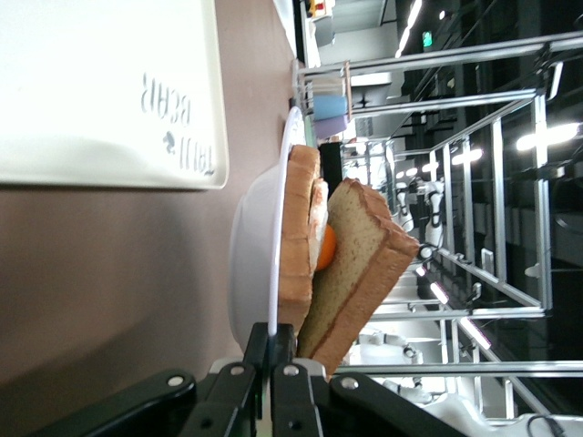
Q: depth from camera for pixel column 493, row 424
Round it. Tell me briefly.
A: About 28 inches.
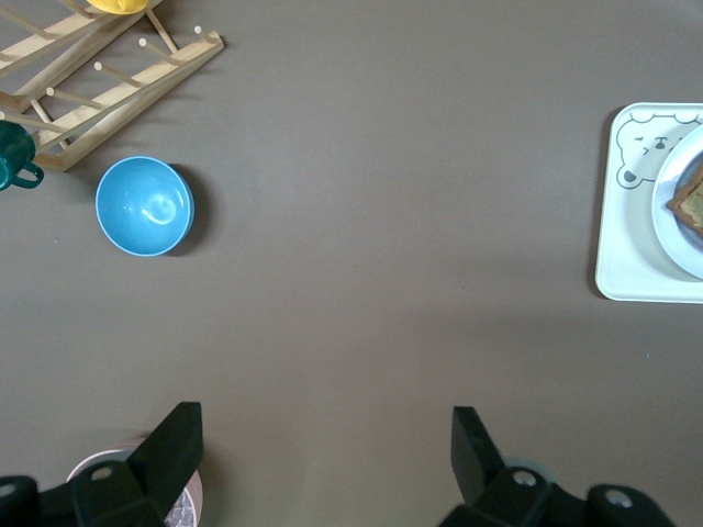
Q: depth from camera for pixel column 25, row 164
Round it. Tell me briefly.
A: About 20 inches.
